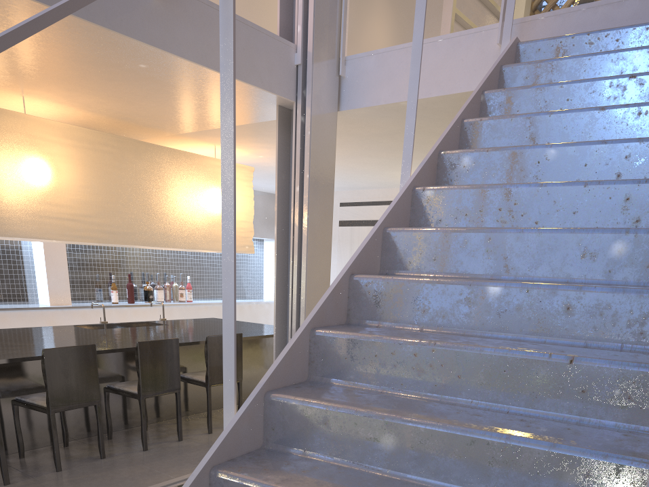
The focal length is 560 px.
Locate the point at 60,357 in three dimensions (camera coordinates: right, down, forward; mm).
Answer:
(-855, 349, 1807)

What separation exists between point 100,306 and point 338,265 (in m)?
1.78

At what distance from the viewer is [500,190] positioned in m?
1.17

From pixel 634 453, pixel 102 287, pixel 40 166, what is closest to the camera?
pixel 634 453

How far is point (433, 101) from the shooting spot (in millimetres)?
2158

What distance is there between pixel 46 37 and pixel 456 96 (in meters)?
1.20

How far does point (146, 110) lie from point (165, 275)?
6.07 feet

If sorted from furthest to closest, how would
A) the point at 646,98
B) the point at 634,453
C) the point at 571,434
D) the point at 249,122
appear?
the point at 249,122, the point at 646,98, the point at 571,434, the point at 634,453

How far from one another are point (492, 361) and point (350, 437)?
8.8 inches

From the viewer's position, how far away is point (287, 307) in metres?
2.31

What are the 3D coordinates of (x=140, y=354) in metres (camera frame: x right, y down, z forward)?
(-0.67, 0.38, 2.02)

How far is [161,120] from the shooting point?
2603 mm

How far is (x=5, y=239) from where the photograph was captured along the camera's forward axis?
2.61 metres

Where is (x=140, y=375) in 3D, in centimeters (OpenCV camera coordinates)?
(-67, 45, 202)

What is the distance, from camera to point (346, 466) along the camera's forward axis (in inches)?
29.1

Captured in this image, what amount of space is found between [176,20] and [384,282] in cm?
116

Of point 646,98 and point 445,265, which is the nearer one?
point 445,265

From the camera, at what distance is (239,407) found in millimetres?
2408

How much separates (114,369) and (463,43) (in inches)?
65.9

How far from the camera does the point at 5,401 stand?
192 cm

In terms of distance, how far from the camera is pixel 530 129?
140 cm

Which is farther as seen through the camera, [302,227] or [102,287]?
[102,287]

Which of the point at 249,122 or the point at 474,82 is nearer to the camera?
the point at 474,82
